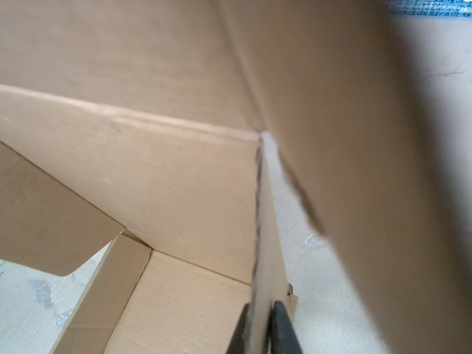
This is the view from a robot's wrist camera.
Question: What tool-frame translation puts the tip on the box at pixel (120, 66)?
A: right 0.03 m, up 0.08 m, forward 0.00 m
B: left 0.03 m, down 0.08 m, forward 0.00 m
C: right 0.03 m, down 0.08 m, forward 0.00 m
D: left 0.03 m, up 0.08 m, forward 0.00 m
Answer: D

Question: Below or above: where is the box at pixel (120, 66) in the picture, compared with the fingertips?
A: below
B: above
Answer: B

